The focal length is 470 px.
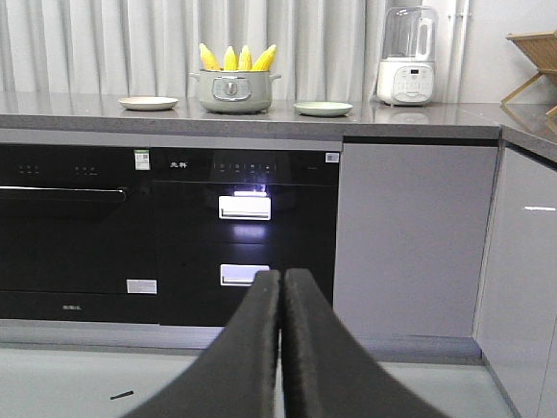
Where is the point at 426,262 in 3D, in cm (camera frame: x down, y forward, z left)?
(17.2, 153.8, -47.6)

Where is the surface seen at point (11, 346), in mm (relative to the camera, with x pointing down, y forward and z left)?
(479, 1718, 934)

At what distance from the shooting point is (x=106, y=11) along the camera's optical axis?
6.287 ft

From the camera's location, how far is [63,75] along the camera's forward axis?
2.03 meters

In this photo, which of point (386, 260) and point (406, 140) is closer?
point (406, 140)

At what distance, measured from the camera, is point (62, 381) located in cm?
155.3

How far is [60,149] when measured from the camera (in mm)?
1469

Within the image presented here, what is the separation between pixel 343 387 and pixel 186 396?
22 mm

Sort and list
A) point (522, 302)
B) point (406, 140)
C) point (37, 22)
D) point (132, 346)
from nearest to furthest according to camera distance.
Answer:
point (522, 302) < point (406, 140) < point (132, 346) < point (37, 22)

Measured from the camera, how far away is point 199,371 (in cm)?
7.5

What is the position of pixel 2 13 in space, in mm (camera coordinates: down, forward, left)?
(-824, 1999, 1163)

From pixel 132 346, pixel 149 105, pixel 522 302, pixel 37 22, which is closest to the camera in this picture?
pixel 522 302

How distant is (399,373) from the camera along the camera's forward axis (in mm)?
1593

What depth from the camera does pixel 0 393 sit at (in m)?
1.49

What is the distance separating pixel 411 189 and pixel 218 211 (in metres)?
0.60

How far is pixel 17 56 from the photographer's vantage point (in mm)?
2017

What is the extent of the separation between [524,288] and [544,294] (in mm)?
106

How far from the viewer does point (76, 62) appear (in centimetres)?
200.6

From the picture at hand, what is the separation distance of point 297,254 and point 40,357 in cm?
94.5

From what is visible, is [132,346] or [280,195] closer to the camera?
[280,195]

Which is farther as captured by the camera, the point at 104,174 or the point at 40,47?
the point at 40,47

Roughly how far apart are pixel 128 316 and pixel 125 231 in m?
0.32

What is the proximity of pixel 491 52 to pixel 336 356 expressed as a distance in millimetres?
2104
